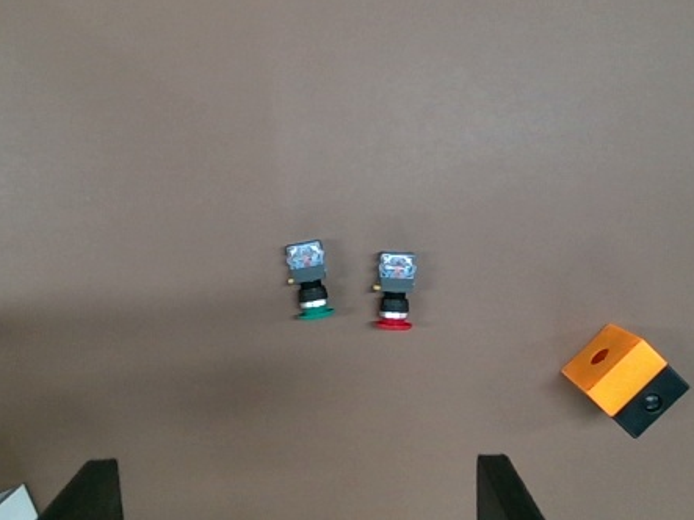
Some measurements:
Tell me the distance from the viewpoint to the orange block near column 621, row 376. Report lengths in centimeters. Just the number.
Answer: 56.3
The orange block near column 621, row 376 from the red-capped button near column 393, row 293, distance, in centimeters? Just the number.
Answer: 22.5
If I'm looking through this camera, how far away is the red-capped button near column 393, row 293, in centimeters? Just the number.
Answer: 61.4
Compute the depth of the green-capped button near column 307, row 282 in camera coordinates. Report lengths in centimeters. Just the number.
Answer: 61.2
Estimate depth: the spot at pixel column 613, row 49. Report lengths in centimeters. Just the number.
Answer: 60.0
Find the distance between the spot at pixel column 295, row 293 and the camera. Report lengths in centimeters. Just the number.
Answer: 63.4
